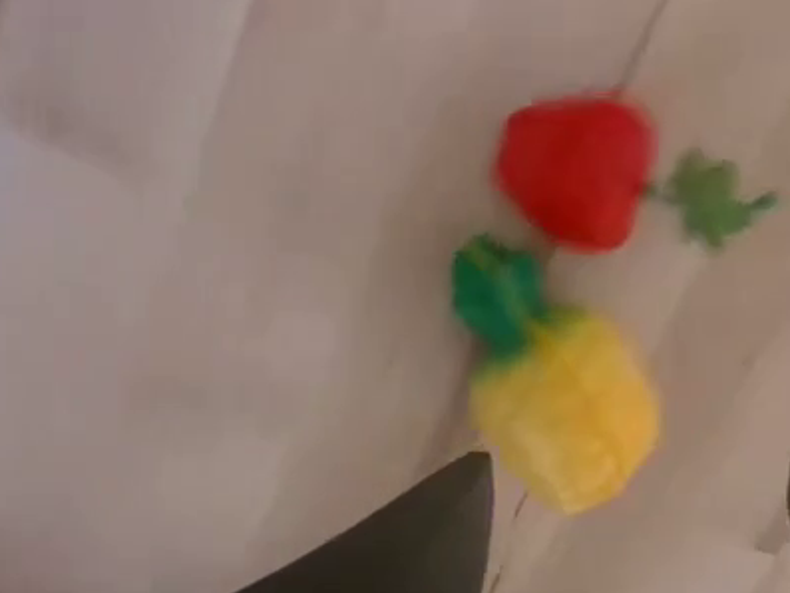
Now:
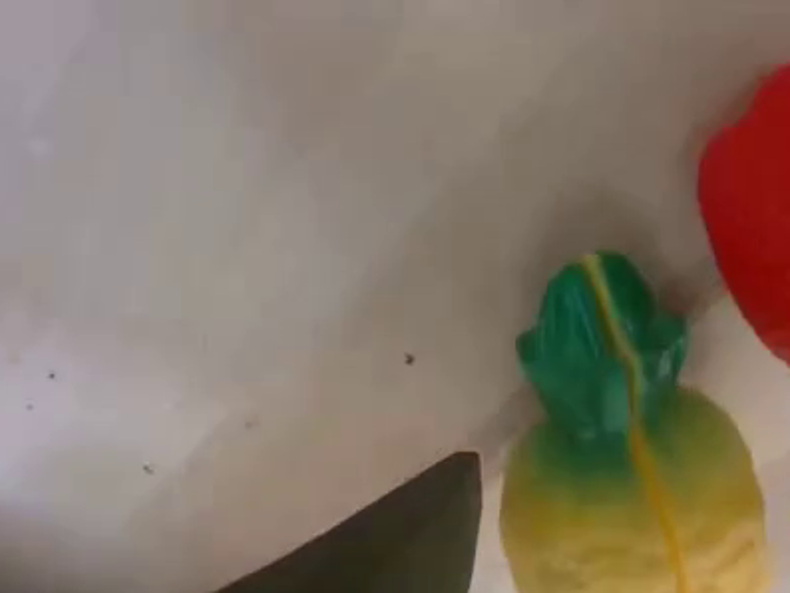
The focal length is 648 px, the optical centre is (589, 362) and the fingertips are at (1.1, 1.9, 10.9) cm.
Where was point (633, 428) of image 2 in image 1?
[526, 319]
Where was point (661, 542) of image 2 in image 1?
[560, 369]
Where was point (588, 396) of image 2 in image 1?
[491, 309]
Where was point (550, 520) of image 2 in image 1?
[490, 388]
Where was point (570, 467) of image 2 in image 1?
[495, 355]
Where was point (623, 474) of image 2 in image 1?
[528, 346]
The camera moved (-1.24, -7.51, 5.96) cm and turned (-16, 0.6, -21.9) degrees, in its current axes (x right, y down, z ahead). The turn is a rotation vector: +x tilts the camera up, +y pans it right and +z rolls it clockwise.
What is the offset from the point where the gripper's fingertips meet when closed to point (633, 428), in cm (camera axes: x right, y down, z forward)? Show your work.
Same point in image 1: (526, 319)
Lens distortion: small
Without the rotation = (526, 319) rotated by (16, -0.6, 21.9) degrees = (573, 109)
Disparity in y = 109 - 428 = -319 px
Pixels from centre = 109 - 362 = -253 px
Depth = (focal length * move down - pixels from centre * move ahead) / disparity = (648 * (-7.51) - (-253) * 5.96) / (-319) = (-4866.48 - (-1507.88)) / (-319) = -3358.6 / (-319) = 10.5 cm
Right of the camera = (x - centre x) * depth / focal length = (633 - 589) * 10.5 / 648 = 0.7 cm
Down from the camera = (y - centre y) * depth / focal length = (428 - 362) * 10.5 / 648 = 1.1 cm
Offset = (right, down, depth) - fingertips = (0.7, 1.1, 10.5) - (1.1, 1.9, 10.9) = (-0.4, -0.8, -0.4) cm
Is that point where the fingertips would close? yes
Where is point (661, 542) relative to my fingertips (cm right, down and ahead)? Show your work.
Same point in image 1: (560, 369)
Lens distortion: small
Without the rotation = (560, 369) rotated by (16, -0.6, 21.9) degrees = (587, 175)
Disparity in y = 175 - 542 = -367 px
Pixels from centre = 175 - 362 = -187 px
Depth = (focal length * move down - pixels from centre * move ahead) / disparity = (648 * (-7.51) - (-187) * 5.96) / (-367) = (-4866.48 - (-1114.52)) / (-367) = -3751.96 / (-367) = 10.2 cm
Right of the camera = (x - centre x) * depth / focal length = (661 - 589) * 10.2 / 648 = 1.1 cm
Down from the camera = (y - centre y) * depth / focal length = (542 - 362) * 10.2 / 648 = 2.8 cm
Offset = (right, down, depth) - fingertips = (1.1, 2.8, 10.2) - (1.1, 1.9, 10.9) = (0.0, 0.9, -0.7) cm
Is that point where the fingertips would close? yes
